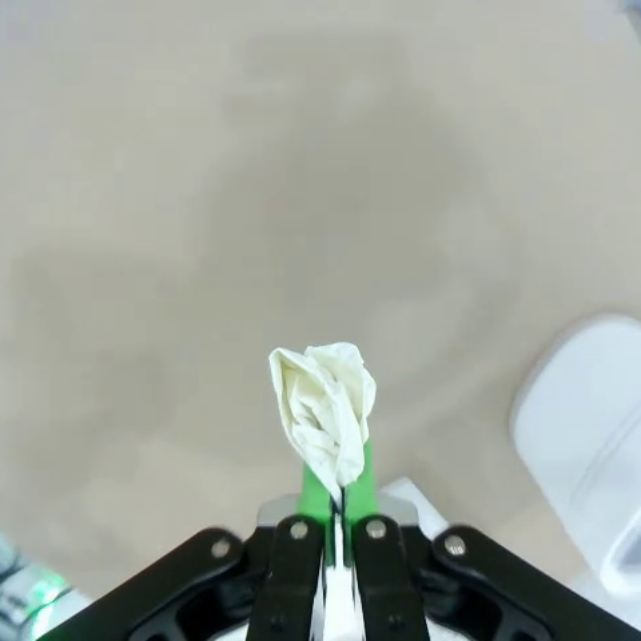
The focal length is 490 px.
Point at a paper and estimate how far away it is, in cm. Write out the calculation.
Pixel: (323, 383)
Opposite edges: (315, 345), (346, 483)
Size in pixels = √((346 − 315)² + (483 − 345)²) = 141 px
Physical size ≈ 3.7 cm
Distance = focal length × physical size / size in pixels = 490 × 3.7 / 141 = 12.9 cm
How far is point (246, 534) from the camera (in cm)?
34.1
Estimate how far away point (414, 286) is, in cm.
27.6
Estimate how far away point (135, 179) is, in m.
0.23
